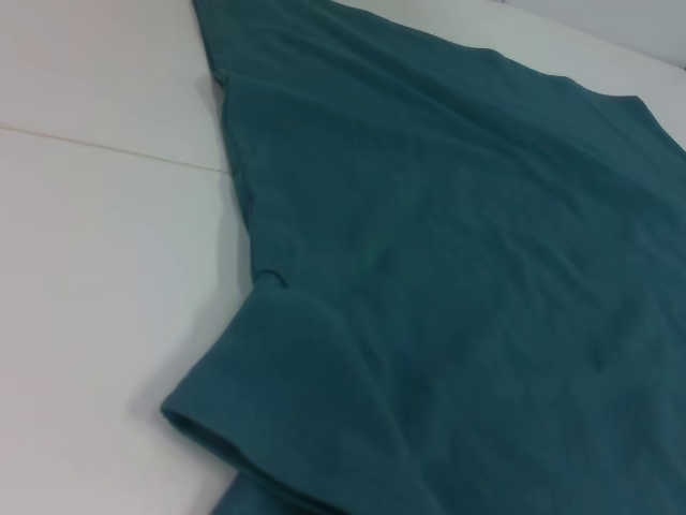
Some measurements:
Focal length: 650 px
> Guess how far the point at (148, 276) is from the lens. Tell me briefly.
0.263 metres or so.
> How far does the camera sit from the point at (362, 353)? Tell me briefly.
That's 0.274 metres.
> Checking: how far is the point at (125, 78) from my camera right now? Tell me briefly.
0.374 metres.
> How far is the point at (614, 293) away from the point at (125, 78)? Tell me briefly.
About 0.312 metres, straight-line.
